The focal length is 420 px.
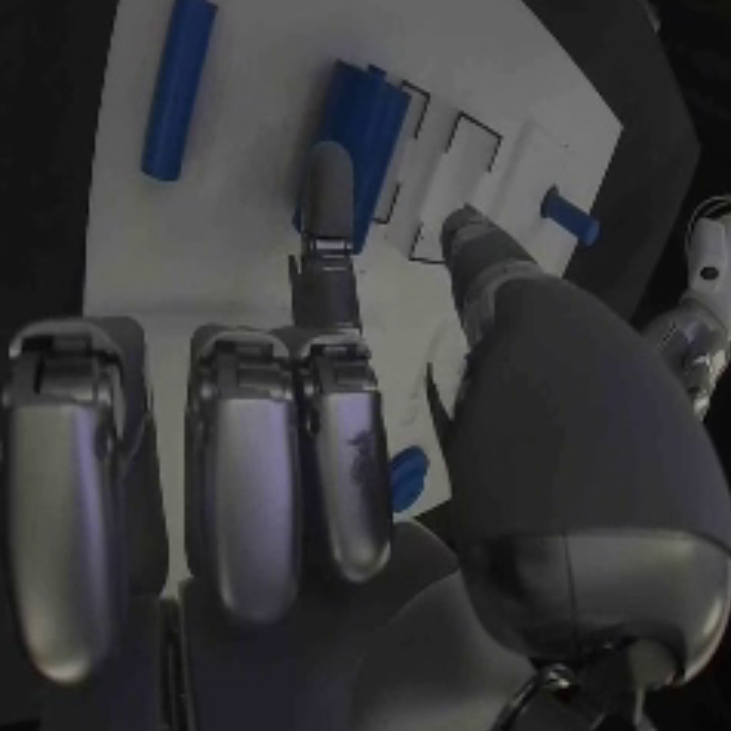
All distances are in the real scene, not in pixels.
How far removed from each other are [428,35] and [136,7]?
12.8 cm

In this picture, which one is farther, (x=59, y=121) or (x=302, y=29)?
(x=302, y=29)

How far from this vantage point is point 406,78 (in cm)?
17.2

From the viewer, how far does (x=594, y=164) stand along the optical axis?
304 mm

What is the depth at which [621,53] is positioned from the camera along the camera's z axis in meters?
0.257

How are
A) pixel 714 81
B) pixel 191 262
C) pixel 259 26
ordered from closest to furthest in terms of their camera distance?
pixel 259 26, pixel 191 262, pixel 714 81

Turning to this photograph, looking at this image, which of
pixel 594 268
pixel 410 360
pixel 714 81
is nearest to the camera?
pixel 410 360

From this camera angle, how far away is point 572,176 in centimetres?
29.0

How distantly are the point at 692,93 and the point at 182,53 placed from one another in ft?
4.759

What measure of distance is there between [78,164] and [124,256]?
0.112 ft

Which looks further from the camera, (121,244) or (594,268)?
(594,268)

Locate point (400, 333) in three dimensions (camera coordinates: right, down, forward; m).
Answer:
(0.023, -0.017, 0.267)

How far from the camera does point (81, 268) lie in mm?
136

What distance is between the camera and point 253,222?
0.168 metres

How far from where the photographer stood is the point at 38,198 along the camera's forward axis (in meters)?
0.115

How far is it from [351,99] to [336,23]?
3.2 centimetres

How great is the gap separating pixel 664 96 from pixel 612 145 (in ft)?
0.424

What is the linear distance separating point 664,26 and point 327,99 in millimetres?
1484

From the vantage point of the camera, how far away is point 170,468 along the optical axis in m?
0.207

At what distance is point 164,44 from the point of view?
0.108 meters

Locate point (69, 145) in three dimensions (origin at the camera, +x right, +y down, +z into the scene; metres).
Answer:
(-0.104, -0.056, 0.113)

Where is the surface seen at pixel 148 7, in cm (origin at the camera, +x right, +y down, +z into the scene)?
(-7.4, -9.1, 10.4)

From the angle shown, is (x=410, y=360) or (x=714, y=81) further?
(x=714, y=81)
